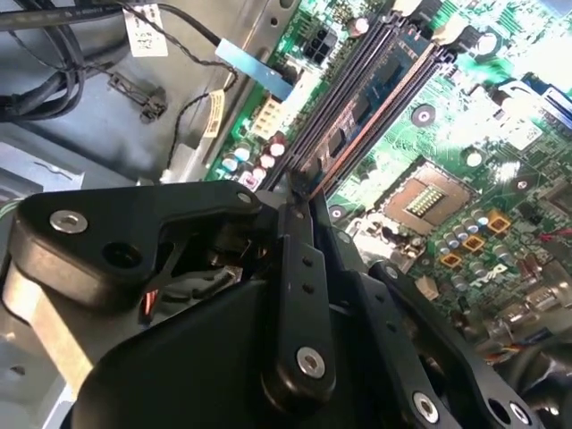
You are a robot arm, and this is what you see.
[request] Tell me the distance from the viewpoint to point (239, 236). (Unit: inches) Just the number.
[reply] 4.3
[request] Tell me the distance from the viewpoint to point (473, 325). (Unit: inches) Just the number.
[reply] 10.2
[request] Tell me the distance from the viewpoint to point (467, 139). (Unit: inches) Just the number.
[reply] 7.3
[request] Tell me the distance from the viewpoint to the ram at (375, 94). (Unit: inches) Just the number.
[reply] 6.6
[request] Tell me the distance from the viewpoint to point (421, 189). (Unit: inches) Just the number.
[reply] 8.0
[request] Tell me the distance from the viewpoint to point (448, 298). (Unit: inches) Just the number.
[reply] 10.4
